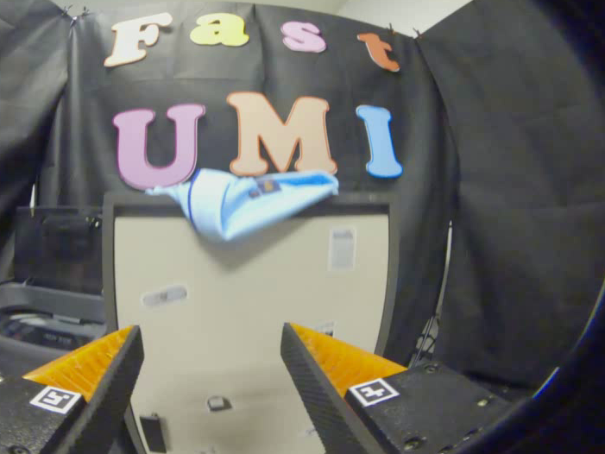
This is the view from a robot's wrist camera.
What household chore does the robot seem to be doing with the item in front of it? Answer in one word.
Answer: Laundry
Find the real distance, not the image one, between the spot at x=17, y=327 and the spot at x=252, y=305. In cm, please. Format: JSON
Answer: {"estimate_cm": 38.7}
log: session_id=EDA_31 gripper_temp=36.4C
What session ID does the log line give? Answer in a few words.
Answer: EDA_31
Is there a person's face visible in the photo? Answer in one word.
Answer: No
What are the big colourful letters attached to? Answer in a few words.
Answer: A black curtain
